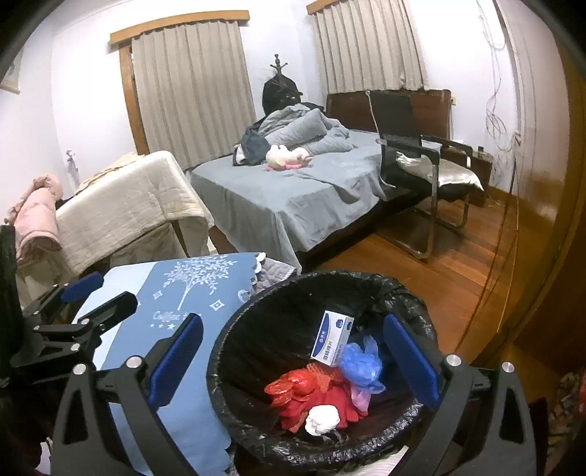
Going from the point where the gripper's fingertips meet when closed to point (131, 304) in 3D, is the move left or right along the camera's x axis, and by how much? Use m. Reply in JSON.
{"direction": "left", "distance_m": 0.121}

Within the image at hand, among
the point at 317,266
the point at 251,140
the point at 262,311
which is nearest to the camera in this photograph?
the point at 262,311

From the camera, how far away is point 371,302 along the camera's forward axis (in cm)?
37.0

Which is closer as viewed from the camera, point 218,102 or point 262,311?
point 262,311

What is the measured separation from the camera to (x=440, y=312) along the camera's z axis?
2.793 ft

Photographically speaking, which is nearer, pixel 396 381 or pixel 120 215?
pixel 396 381

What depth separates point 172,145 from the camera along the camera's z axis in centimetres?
220.6

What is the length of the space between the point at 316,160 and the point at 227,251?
0.89 metres

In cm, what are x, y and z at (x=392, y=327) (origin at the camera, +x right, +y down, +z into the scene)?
(5.3, 4.1, 10.7)

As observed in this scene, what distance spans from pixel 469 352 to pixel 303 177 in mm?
1144

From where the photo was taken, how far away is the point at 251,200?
1.09 metres

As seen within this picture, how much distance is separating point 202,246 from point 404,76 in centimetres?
258.7

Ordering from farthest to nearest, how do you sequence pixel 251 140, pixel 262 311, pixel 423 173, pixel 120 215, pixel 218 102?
pixel 218 102
pixel 251 140
pixel 423 173
pixel 120 215
pixel 262 311

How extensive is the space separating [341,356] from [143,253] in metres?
1.99

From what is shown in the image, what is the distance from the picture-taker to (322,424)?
0.881ft

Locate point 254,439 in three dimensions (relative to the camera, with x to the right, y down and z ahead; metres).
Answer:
(-0.045, 0.218, 0.187)

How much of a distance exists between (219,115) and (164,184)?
2.26 m

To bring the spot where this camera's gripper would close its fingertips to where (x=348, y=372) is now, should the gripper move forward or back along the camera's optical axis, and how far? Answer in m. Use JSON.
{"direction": "forward", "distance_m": 0.188}

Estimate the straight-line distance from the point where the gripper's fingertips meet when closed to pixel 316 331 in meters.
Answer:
0.35

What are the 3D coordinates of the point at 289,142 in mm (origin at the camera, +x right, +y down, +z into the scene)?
(-28, -828, 1607)

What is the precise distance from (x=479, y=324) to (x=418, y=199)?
123.4 cm

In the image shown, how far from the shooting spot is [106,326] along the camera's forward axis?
0.342ft

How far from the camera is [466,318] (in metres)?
0.78

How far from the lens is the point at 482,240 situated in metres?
1.17

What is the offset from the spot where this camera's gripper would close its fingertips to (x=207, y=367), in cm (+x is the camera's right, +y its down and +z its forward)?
(-13.1, 14.1, 16.1)

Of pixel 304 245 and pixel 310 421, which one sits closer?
pixel 310 421

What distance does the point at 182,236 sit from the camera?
2.946 ft
